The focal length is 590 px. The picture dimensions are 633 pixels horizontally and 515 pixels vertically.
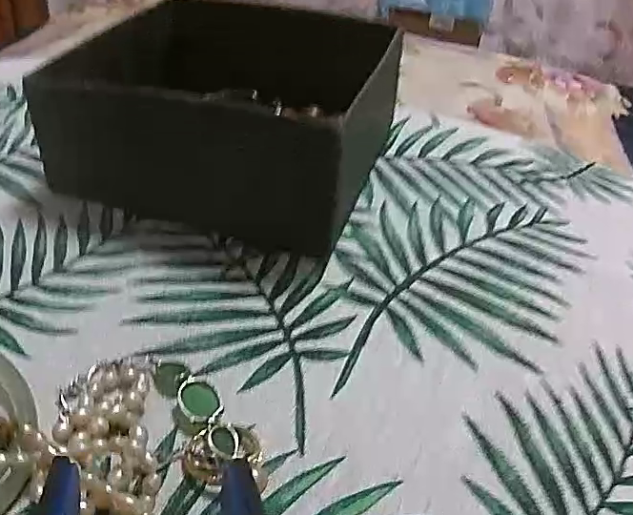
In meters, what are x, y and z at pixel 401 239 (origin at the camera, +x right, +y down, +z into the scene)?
(0.034, -0.007, 0.233)

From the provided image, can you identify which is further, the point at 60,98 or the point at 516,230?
the point at 516,230

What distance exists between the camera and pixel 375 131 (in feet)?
0.816

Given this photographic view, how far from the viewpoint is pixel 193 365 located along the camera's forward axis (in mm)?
174

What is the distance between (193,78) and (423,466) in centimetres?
23.9

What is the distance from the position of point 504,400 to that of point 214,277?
0.354 feet

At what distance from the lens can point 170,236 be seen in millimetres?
221

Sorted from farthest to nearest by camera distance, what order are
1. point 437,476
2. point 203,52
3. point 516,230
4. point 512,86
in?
point 512,86 > point 203,52 > point 516,230 > point 437,476

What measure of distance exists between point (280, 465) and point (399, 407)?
4.1 cm

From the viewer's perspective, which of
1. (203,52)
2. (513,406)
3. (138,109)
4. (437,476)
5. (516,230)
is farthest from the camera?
(203,52)

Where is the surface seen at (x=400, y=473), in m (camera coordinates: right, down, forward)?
(0.025, 0.057, 0.153)

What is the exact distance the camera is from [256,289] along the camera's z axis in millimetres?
203

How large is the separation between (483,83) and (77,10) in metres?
0.956

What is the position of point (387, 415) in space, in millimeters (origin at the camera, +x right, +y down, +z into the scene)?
(22, 45, 168)

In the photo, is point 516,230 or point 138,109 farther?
point 516,230

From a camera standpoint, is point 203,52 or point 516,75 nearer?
point 203,52

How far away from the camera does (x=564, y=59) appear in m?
1.911

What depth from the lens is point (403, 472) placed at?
0.154 m

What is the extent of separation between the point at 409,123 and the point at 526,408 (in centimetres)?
18.0

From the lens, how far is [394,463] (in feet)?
0.511

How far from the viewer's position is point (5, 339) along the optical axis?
0.567 ft

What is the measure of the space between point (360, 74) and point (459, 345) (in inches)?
6.04

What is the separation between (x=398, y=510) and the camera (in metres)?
0.145
